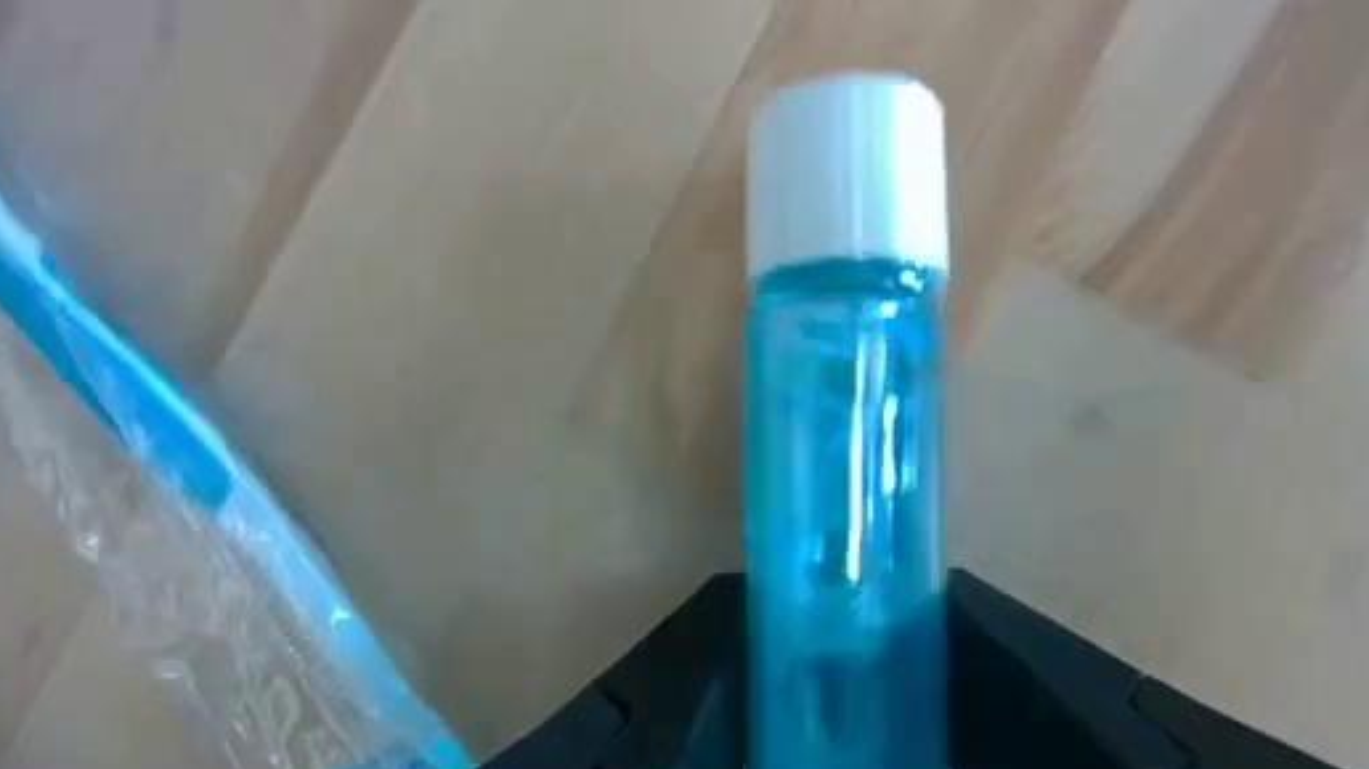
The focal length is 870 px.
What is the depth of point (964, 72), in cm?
10.7
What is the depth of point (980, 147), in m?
0.11
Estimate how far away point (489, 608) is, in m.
0.10
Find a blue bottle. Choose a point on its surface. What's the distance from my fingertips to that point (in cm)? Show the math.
Where the fingertips would meet: pixel (856, 619), depth: about 10.9 cm
Blue bottle: pixel (842, 505), depth: about 8.4 cm
Forward = object depth - fingertip depth = 8.4 - 10.9 = -2.5 cm
Right of the fingertips: about -0.4 cm
Down from the fingertips: about -1.5 cm
Total distance = sqrt(forward^2 + right^2 + down^2) = sqrt((-2.5)^2 + (-0.4)^2 + (-1.5)^2) = 2.9 cm
